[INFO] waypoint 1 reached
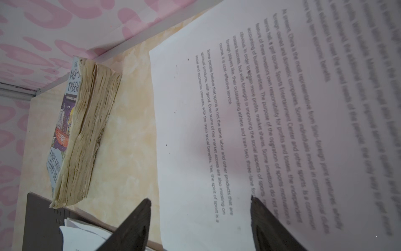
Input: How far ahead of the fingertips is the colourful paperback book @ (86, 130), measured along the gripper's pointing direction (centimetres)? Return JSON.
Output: {"result_cm": 11.0}
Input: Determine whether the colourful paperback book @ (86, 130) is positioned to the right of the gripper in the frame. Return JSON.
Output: {"result": false}
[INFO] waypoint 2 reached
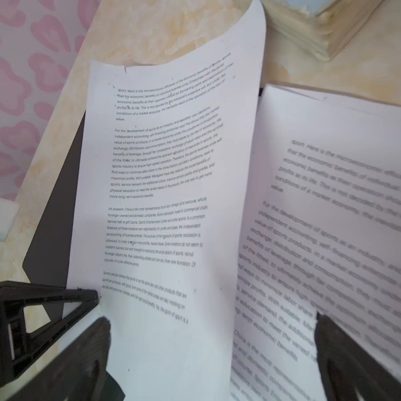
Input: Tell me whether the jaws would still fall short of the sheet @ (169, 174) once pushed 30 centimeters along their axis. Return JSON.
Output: {"result": false}
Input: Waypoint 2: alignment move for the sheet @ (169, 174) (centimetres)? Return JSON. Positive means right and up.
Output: {"right_cm": -3.7, "up_cm": 1.2}
